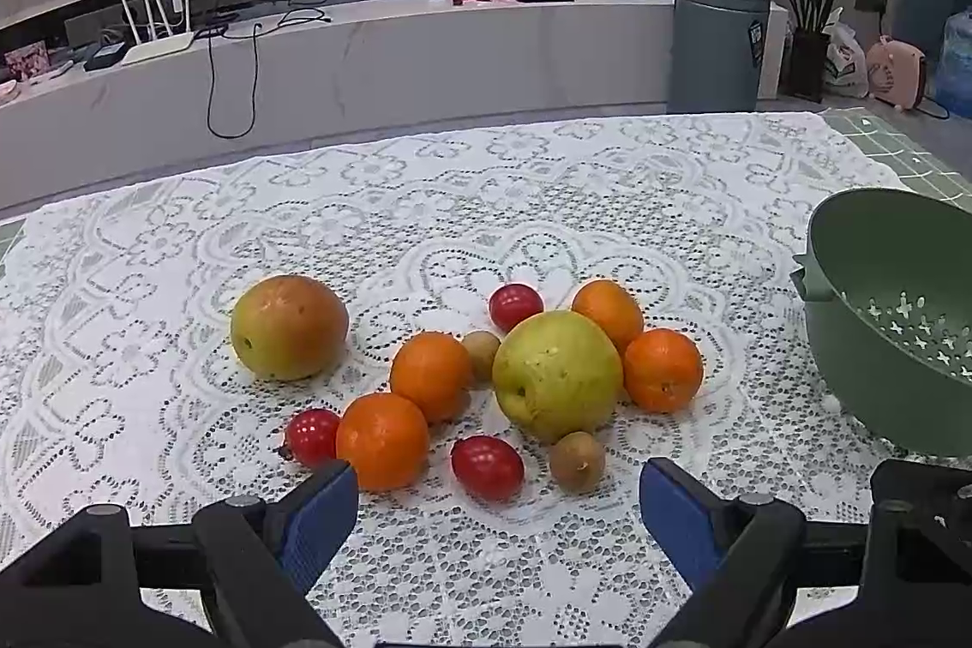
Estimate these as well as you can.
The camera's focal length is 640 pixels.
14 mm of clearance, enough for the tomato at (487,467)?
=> no
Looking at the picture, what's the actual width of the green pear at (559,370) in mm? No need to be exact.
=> ~61 mm
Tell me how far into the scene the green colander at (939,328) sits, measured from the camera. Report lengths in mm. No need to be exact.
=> ~374 mm
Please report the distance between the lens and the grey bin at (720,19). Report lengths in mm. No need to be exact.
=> ~1378 mm
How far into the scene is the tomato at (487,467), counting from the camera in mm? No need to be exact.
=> ~286 mm
